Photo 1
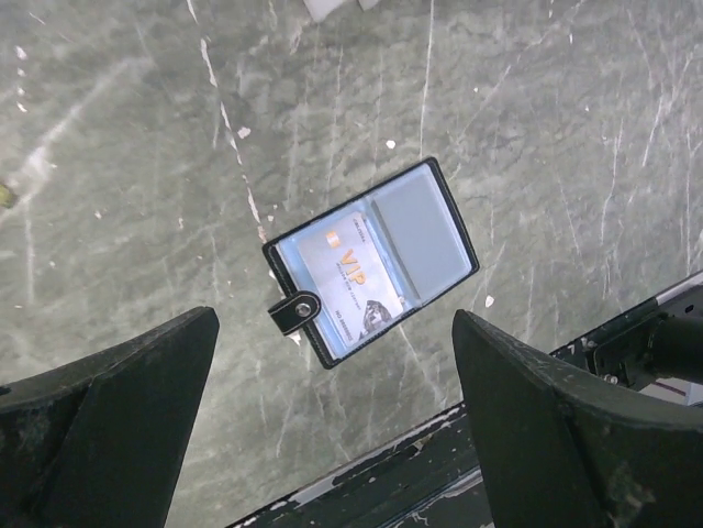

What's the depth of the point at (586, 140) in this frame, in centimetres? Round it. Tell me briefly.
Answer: Depth: 42 cm.
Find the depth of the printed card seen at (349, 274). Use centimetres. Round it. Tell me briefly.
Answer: Estimated at 32 cm.
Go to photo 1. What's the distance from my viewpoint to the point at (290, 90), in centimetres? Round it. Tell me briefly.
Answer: The depth is 30 cm.
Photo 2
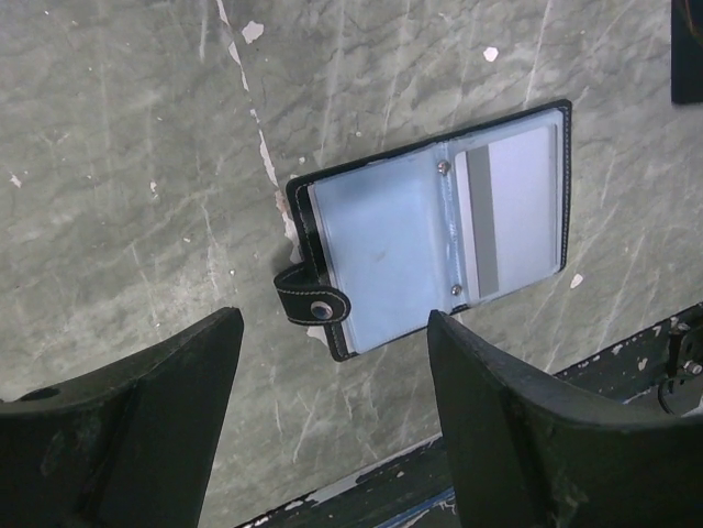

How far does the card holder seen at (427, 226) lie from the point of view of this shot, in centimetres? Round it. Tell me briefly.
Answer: Maybe 22 cm.
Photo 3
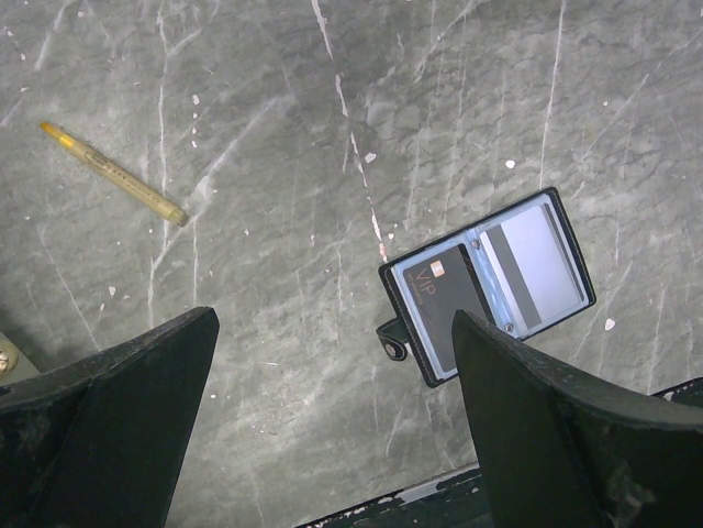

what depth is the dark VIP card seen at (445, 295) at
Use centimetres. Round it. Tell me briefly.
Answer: About 32 cm.
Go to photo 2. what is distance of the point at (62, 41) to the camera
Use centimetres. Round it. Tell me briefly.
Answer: The camera is 15 cm from the point at (62, 41).
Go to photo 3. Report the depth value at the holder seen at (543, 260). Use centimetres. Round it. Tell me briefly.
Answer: It's about 33 cm away.
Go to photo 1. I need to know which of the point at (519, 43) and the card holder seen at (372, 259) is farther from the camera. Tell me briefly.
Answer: The point at (519, 43) lies farther out.
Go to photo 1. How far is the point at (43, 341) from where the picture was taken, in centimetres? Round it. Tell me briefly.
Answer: Somewhere near 25 cm.
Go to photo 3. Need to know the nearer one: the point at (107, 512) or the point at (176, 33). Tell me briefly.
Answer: That would be the point at (107, 512).
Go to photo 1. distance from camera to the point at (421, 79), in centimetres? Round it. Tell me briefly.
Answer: Approximately 34 cm.
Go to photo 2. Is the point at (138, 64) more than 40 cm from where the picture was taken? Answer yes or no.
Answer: No.
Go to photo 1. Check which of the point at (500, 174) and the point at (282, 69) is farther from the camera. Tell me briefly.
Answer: The point at (500, 174) is the more distant one.
